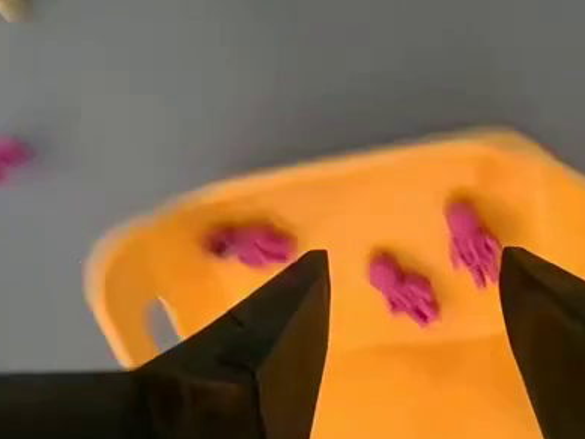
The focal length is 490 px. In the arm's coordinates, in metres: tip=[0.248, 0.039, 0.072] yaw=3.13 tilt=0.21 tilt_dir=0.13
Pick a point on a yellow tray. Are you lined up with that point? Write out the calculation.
Yellow tray: at (339, 197)
Going straight down, the gripper lands at: (438, 175)
Error right in the picture ≈ -0.037 m
Error up in the picture ≈ -0.011 m
Picture right, in the arm's axes = (cos(yaw), sin(yaw)) = (cos(3.13), sin(3.13)) = (-1.000, 0.012)
Picture up, in the arm's axes = (-sin(yaw), cos(yaw)) = (-0.012, -1.000)
Move = error right × picture right + error up × picture up = -0.037 × (-1.000, 0.012) + (-0.011) × (-0.012, -1.000) = (0.037, 0.011) m
Target = tip + move = (0.248, 0.039) + (0.037, 0.011) = (0.285, 0.050) m
Distance to move = √(0.037² + 0.011²) = 0.039 m
Lined up (within 0.02 m)? 0.039 ≥ 0.02, so no
